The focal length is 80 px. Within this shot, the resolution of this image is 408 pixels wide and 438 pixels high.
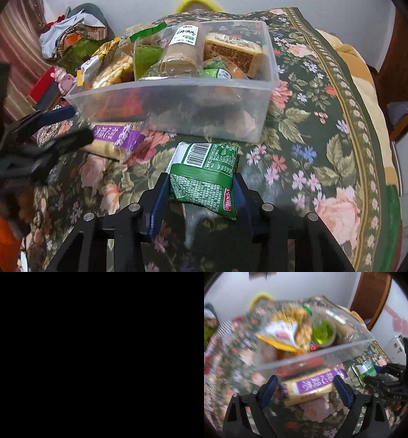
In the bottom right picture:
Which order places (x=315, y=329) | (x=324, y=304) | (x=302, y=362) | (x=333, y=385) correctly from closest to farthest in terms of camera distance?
(x=302, y=362) < (x=333, y=385) < (x=315, y=329) < (x=324, y=304)

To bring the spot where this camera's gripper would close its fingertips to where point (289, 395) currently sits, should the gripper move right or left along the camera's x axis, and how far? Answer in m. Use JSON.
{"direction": "left", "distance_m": 0.025}

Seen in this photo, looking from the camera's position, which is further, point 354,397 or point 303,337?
point 303,337

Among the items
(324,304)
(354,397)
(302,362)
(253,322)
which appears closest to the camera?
(354,397)

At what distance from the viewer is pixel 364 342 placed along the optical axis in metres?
0.12

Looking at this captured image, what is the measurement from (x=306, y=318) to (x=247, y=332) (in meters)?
0.20

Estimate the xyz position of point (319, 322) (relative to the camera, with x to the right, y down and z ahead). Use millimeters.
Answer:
(24, -60, 136)

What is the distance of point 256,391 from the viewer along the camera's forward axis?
64 millimetres

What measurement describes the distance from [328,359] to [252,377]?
170 mm

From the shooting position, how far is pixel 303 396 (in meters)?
0.11

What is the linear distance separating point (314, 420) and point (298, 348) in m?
0.12

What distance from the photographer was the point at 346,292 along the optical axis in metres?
1.30

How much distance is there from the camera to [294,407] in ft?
0.38

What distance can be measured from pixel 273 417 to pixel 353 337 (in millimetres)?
217

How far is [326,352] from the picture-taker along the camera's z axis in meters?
0.10

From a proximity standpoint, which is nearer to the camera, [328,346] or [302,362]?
[302,362]

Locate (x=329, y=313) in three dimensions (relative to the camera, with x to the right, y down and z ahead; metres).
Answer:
(0.055, -0.097, 0.163)

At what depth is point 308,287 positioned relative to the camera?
100.3 cm

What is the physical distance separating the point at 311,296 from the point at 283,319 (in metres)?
1.51

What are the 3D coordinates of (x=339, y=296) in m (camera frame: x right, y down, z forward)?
(0.794, -1.376, 1.374)

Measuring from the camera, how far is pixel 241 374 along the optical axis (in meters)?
0.14

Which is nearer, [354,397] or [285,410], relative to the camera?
[354,397]

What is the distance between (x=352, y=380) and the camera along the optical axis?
144 mm

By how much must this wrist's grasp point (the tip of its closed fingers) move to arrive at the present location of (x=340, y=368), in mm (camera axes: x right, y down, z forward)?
(78, -4, 33)

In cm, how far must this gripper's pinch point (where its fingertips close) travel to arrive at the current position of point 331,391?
6.1

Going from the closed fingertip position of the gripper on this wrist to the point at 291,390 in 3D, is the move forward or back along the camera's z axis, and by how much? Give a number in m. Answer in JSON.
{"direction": "back", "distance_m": 0.022}

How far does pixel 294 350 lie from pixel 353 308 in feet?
7.61
